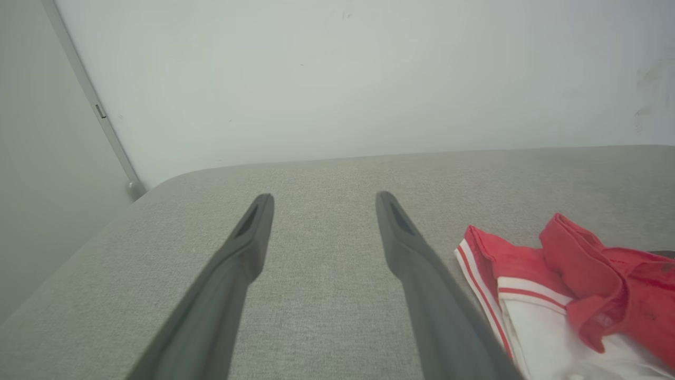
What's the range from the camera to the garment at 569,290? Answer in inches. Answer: The garment at 569,290 sits about 7.6 in away.
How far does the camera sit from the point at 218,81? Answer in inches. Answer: The depth is 25.0 in.
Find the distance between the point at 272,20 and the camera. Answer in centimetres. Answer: About 56.3 cm from the camera.
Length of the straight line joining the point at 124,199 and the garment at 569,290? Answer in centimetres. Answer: Straight line: 98.8 cm.
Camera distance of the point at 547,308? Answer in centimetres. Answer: Close to 18.6 cm.
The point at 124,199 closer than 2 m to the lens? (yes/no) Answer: Yes
